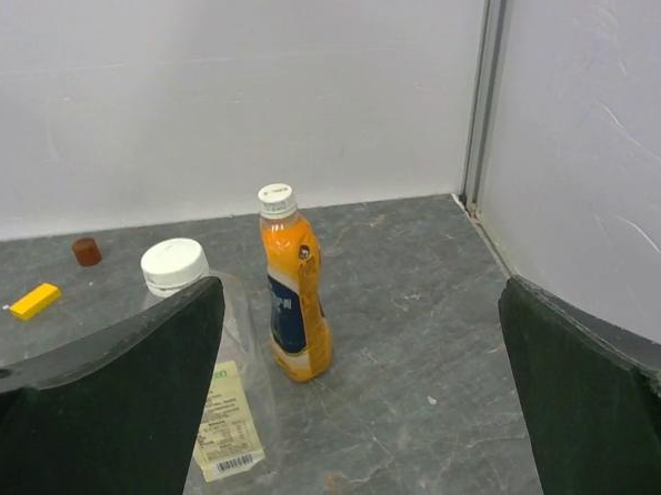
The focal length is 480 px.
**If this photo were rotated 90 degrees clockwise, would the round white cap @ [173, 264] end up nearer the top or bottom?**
top

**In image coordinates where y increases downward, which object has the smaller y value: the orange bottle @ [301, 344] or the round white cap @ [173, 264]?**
the round white cap

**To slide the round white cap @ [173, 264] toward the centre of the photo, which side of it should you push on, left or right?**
left

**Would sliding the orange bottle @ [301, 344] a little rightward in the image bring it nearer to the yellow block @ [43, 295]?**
no

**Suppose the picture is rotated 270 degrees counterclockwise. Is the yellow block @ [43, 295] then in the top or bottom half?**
top

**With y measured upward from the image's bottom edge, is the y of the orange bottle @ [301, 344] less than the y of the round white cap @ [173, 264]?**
yes

